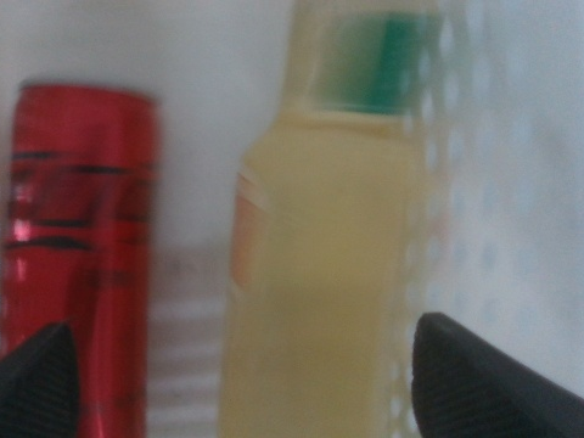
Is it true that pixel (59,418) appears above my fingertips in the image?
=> No.
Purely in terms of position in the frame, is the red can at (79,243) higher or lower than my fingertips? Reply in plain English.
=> The red can at (79,243) is higher in the frame.
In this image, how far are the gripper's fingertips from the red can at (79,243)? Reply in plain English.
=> The red can at (79,243) is located 102 millimeters from the end effector's fingertips.
